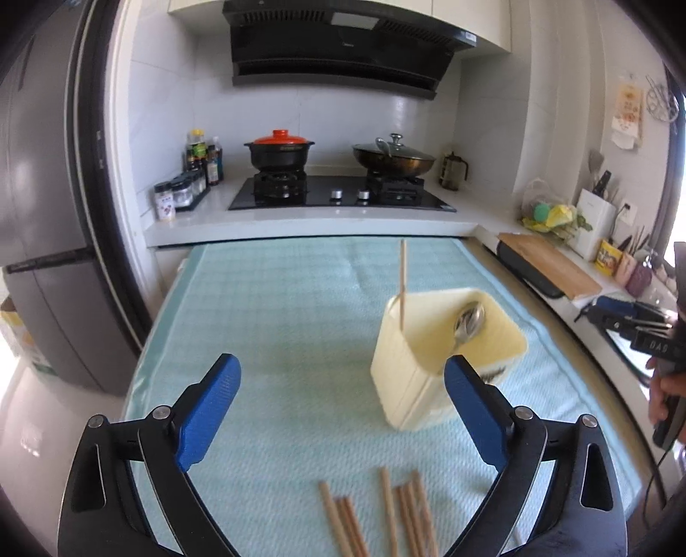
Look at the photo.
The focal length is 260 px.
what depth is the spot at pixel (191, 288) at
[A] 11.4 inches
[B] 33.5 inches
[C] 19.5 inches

C

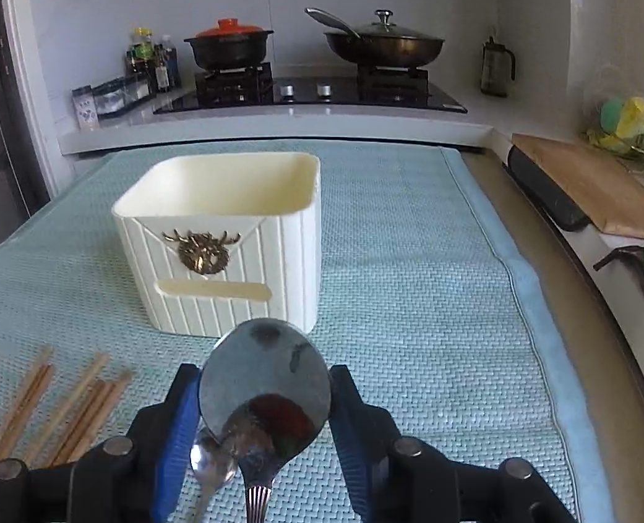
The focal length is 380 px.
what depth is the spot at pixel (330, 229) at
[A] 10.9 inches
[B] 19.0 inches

B

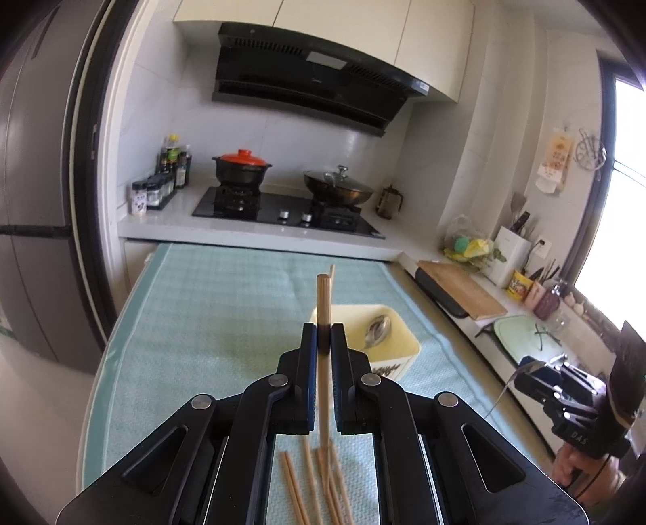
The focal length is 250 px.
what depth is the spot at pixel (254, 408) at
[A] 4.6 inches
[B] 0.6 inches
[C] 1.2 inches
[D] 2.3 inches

D

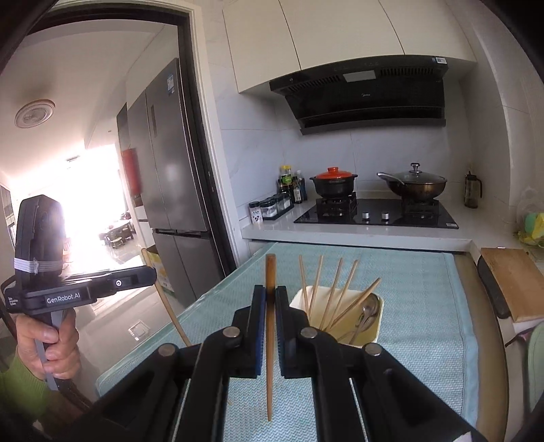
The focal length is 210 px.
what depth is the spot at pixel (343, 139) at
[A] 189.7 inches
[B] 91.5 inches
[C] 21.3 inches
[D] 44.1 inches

D

